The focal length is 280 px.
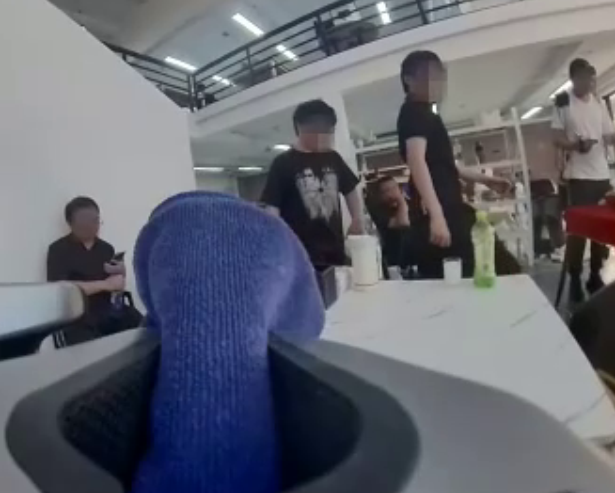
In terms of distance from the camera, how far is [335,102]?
3.485 metres

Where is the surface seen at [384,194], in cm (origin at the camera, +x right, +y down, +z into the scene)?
(72.2, -45.8, 269.0)

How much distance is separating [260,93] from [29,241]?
3.618 metres

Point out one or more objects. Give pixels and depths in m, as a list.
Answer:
- cloth (209, 349): 0.110 m

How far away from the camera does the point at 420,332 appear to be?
68.2 centimetres

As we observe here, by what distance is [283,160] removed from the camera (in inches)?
63.68

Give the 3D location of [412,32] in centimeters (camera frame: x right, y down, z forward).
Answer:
(141.2, -238.5, 286.3)

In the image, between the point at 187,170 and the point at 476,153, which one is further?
the point at 476,153

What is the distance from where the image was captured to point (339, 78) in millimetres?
3377

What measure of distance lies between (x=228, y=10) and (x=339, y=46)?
3.456 meters

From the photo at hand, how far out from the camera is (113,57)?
156.8 cm

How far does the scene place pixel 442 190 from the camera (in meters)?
1.329

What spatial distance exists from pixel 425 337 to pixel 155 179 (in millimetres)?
2127

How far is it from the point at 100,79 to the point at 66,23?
0.541m

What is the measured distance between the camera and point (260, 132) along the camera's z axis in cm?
548.3

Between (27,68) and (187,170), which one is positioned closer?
(27,68)

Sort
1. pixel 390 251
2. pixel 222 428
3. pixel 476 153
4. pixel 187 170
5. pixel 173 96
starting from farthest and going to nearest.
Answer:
pixel 173 96 → pixel 476 153 → pixel 390 251 → pixel 187 170 → pixel 222 428

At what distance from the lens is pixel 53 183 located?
4.006 ft
